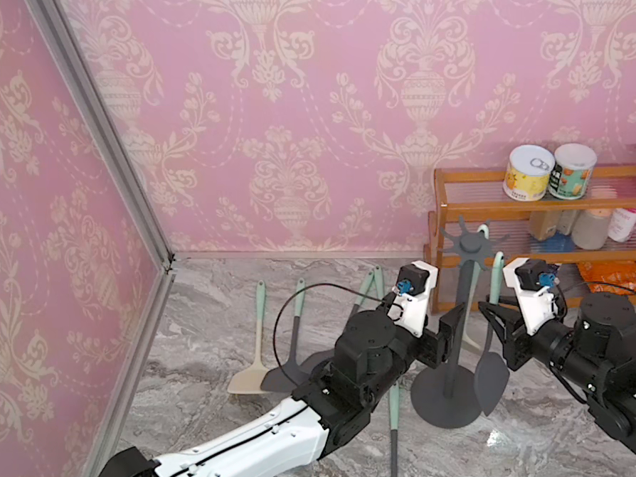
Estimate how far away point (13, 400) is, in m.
0.78
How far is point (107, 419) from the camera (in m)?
1.02
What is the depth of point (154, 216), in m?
1.18
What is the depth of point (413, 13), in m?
0.85
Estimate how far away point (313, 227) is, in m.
1.20
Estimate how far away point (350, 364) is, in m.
0.59
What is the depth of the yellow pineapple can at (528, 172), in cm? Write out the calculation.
Edge pixels: (528, 143), (528, 202)
Physical size ~ 9.8 cm
Apparent size = 202 - 143 = 59 px
Focal length ~ 530 px
Distance = focal length * physical size / apparent size = 530 * 9.8 / 59 = 88.0 cm
